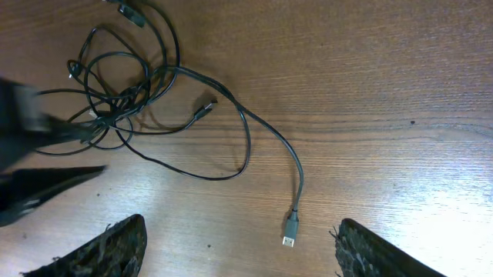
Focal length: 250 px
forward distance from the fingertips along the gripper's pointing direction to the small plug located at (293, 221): 0.15 m
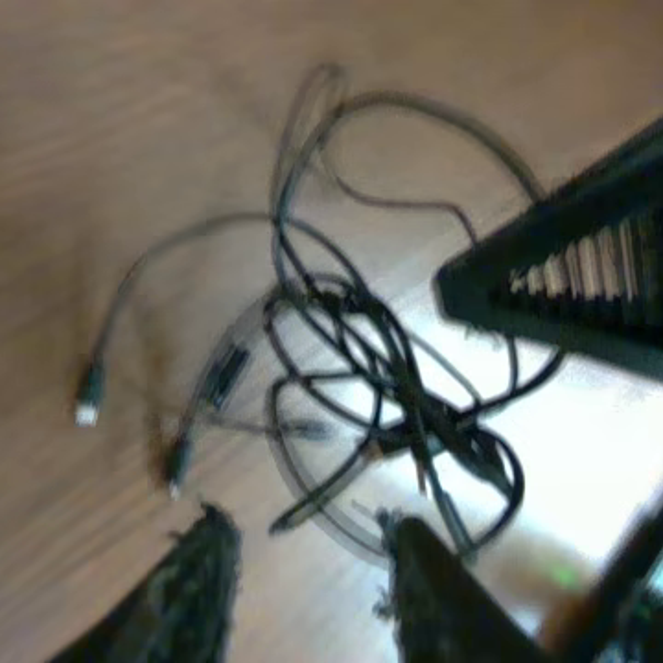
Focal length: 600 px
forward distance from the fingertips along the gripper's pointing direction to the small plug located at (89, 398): 0.17 m
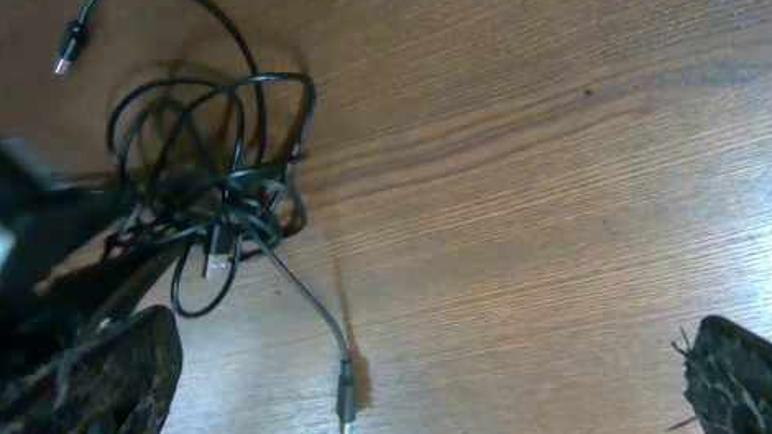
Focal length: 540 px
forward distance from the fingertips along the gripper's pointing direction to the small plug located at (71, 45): 0.22 m
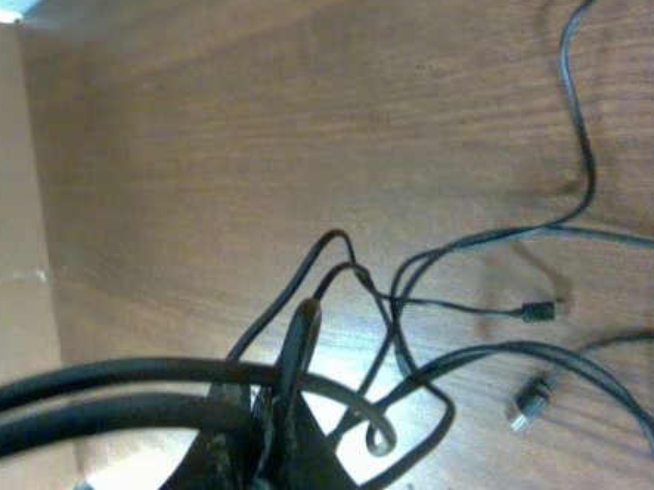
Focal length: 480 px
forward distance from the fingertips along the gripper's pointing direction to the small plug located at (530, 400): 0.14 m
